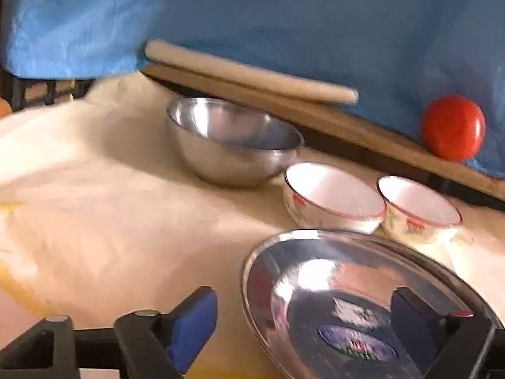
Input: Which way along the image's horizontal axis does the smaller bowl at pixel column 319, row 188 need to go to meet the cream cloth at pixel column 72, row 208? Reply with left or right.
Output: left
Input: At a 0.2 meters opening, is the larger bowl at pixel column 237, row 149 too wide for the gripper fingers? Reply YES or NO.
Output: NO
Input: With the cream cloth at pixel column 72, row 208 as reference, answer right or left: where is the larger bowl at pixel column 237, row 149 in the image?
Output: right
